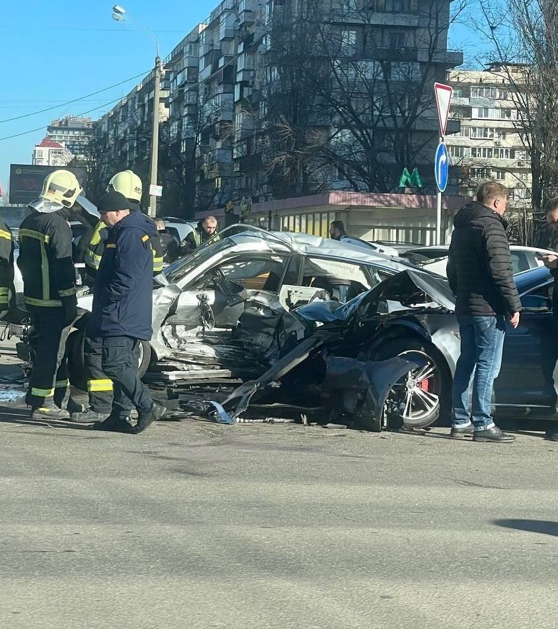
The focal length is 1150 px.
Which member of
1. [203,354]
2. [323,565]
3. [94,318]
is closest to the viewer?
[323,565]

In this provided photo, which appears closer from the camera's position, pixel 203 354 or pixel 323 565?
pixel 323 565

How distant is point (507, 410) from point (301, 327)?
230 centimetres

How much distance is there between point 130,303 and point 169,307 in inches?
78.2

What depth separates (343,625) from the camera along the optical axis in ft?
14.0

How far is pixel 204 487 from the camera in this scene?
22.5 ft

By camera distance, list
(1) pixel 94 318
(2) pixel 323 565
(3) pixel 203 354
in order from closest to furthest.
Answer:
(2) pixel 323 565 → (1) pixel 94 318 → (3) pixel 203 354

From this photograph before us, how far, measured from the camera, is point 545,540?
5.68 meters

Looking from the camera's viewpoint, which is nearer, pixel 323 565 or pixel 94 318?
pixel 323 565

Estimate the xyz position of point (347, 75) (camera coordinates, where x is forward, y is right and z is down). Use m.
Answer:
(49.82, 2.97, -10.40)

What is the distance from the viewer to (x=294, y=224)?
124 feet

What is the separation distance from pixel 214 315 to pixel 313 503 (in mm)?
4564

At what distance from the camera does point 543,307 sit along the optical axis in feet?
31.4

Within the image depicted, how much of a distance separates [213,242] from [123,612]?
708 cm

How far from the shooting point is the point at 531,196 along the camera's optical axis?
26706 millimetres

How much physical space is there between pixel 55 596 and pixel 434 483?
3199mm

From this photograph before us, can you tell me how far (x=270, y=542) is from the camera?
551 cm

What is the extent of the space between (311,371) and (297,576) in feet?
16.9

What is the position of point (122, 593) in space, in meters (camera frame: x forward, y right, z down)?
(4.61, -0.62, 1.11)

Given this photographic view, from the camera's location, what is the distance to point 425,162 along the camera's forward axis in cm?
6520

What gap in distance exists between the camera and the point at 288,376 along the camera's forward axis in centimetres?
1005

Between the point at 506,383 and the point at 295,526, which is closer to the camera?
the point at 295,526

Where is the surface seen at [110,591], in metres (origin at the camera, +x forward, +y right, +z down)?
(4.64, -0.68, 1.11)
